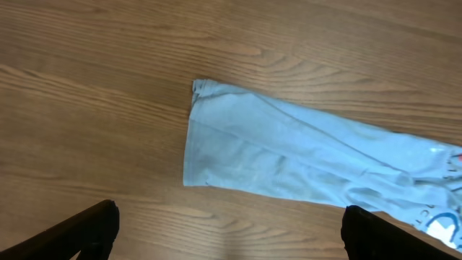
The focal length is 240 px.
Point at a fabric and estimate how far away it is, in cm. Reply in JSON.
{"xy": [271, 148], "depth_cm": 38.3}
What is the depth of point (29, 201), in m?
0.40
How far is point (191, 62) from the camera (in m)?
0.37
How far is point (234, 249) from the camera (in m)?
0.41
